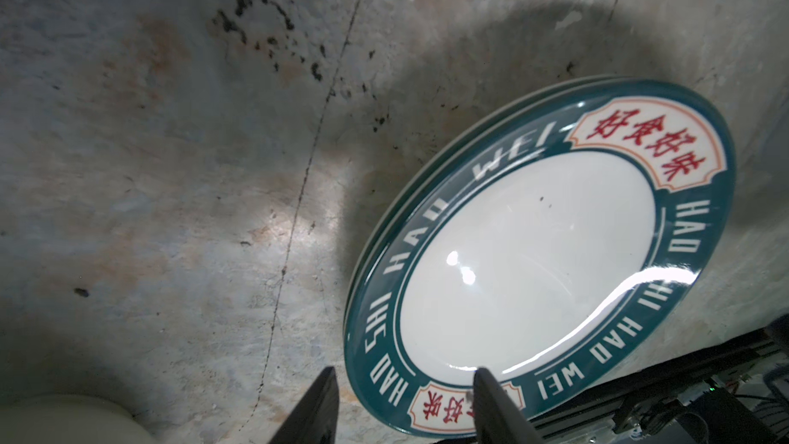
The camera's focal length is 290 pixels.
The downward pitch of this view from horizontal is 56 deg.
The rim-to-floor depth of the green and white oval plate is 19 mm.
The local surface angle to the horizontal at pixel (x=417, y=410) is 34 deg.
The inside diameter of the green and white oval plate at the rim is 186 mm.
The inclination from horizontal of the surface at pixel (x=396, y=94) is 0 deg.
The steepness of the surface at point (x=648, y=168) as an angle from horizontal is 25 deg.
